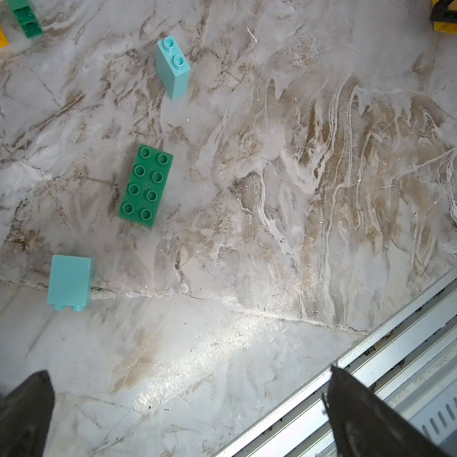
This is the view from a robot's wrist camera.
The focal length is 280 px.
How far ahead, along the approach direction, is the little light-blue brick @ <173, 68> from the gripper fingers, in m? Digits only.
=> 0.205
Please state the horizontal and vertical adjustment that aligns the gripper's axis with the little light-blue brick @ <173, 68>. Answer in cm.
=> 1.3 left; 9.4 up
